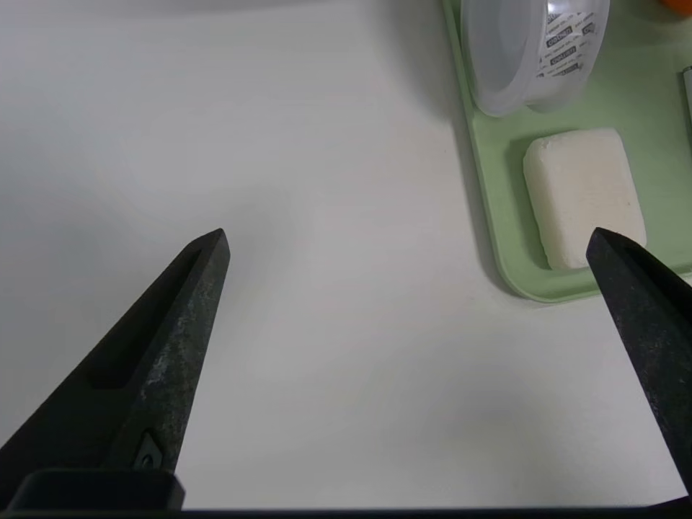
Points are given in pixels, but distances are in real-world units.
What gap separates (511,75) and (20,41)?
0.299m

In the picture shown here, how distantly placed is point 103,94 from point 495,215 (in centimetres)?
26.1

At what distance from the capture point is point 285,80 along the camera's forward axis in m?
0.304

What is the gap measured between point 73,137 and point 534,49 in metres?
0.271

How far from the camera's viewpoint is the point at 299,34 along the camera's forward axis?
30.8 centimetres

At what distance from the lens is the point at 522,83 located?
0.242 m

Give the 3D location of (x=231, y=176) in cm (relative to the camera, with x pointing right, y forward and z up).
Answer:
(-7.2, 29.5, 5.2)

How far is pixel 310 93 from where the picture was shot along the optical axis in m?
0.304

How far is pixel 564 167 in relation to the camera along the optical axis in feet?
0.918

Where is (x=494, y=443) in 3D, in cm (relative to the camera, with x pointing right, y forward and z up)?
(9.5, 29.1, -11.7)

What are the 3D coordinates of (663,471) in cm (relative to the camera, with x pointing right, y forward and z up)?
(21.0, 29.7, -14.0)

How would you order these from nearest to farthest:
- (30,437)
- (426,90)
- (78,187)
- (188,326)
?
(30,437), (188,326), (78,187), (426,90)

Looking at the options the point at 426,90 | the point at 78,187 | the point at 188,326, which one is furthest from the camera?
the point at 426,90

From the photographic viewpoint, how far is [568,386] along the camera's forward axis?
29.7cm

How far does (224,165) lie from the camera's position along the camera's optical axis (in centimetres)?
29.6

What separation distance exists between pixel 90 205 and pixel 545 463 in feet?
1.073

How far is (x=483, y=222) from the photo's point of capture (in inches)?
11.97

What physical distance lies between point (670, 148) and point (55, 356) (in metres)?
0.424

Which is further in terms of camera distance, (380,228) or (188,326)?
(380,228)

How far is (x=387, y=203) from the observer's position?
30.1 cm

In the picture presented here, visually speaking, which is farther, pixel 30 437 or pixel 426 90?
pixel 426 90

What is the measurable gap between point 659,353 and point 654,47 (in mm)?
334

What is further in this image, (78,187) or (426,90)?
(426,90)
